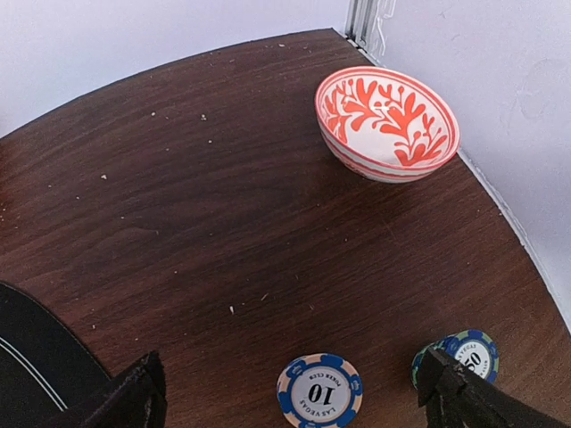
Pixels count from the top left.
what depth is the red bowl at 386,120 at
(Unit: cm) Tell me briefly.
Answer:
Roughly 25.7 cm.
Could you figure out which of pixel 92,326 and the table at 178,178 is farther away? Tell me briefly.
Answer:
The table at 178,178 is further.
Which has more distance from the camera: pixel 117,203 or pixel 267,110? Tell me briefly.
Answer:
Pixel 267,110 sits farther back.
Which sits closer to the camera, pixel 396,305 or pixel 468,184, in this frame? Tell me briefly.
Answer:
Pixel 396,305, by the look of it.
